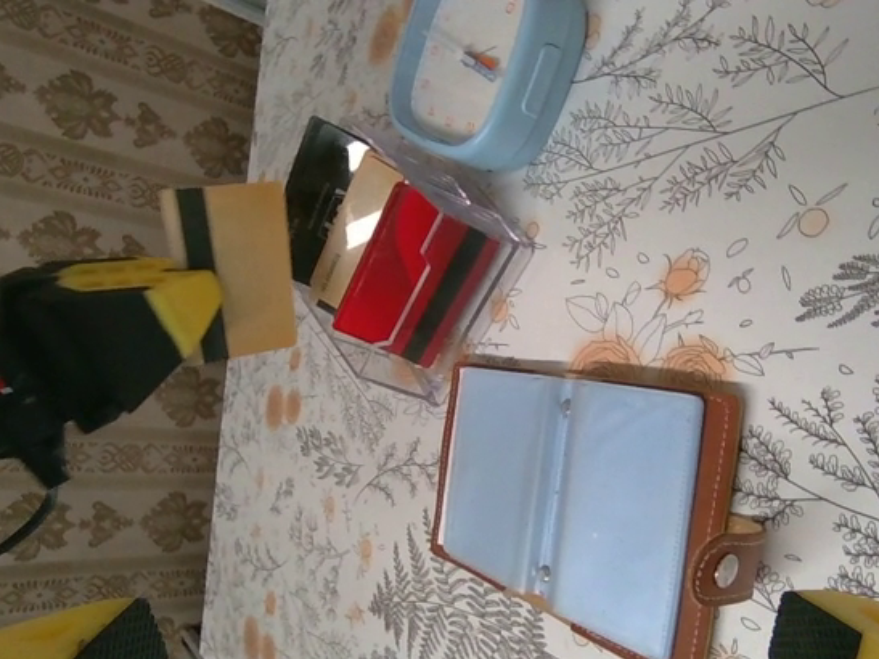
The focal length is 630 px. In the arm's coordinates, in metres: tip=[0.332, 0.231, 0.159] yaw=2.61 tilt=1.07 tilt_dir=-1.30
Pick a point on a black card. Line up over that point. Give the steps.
Black card: pixel (330, 153)
Where the gripper would land: (867, 569)
Error right in the image: about -0.199 m
Error up in the image: about 0.208 m
Image right, in the arm's axes = (cos(yaw), sin(yaw)) = (cos(2.61), sin(2.61)) = (-0.862, 0.507)
Image up, in the arm's axes = (-sin(yaw), cos(yaw)) = (-0.507, -0.862)
Move = error right * image right + error up * image up = -0.199 * (-0.862, 0.507) + 0.208 * (-0.507, -0.862) = (0.066, -0.280) m
New position = tip + move = (0.332, 0.231) + (0.066, -0.280) = (0.398, -0.049) m
Length of the move = sqrt(0.066^2 + (-0.280)^2) = 0.288 m
Lined up already (within 0.02 m)? 0.288 >= 0.02, so no
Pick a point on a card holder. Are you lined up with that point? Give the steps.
Card holder: pixel (587, 486)
Where the gripper would land: (867, 569)
Error right in the image: about -0.093 m
Error up in the image: about 0.029 m
Image right, in the arm's axes = (cos(yaw), sin(yaw)) = (cos(2.61), sin(2.61)) = (-0.862, 0.507)
Image up, in the arm's axes = (-sin(yaw), cos(yaw)) = (-0.507, -0.862)
Move = error right * image right + error up * image up = -0.093 * (-0.862, 0.507) + 0.029 * (-0.507, -0.862) = (0.065, -0.072) m
New position = tip + move = (0.332, 0.231) + (0.065, -0.072) = (0.397, 0.159) m
Length of the move = sqrt(0.065^2 + (-0.072)^2) = 0.097 m
Lined up (within 0.02 m)? 0.097 >= 0.02, so no
